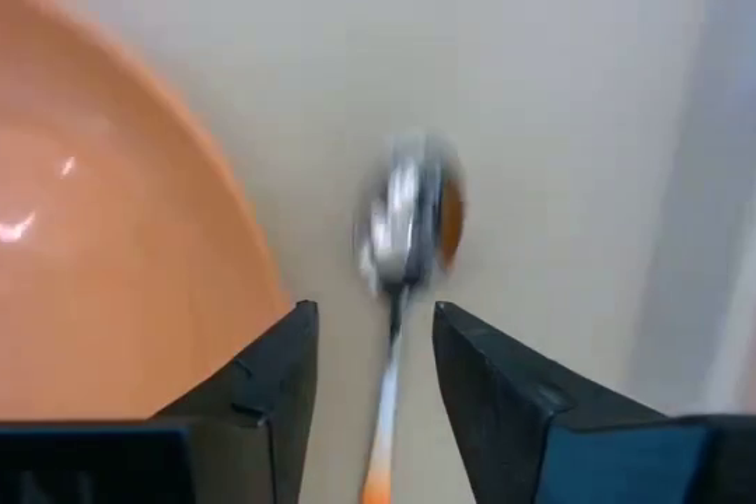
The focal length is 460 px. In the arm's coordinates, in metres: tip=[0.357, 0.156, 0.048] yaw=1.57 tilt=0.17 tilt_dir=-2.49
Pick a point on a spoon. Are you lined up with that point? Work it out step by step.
Spoon: at (409, 224)
Where the gripper would land: (390, 264)
Offset right in the image: about 0.006 m
Offset up in the image: about 0.015 m
Image right, in the arm's axes = (cos(yaw), sin(yaw)) = (cos(1.57), sin(1.57)) = (0.001, 1.000)
Image up, in the arm's axes = (-sin(yaw), cos(yaw)) = (-1.000, 0.001)
Move = offset right * image right + offset up * image up = 0.006 * (0.001, 1.000) + 0.015 * (-1.000, 0.001) = (-0.015, 0.006) m
Target = tip + move = (0.357, 0.156) + (-0.015, 0.006) = (0.342, 0.162) m
Distance to move = sqrt((-0.015)^2 + 0.006^2) = 0.016 m
Lined up (within 0.02 m)? 0.016 < 0.02, so yes
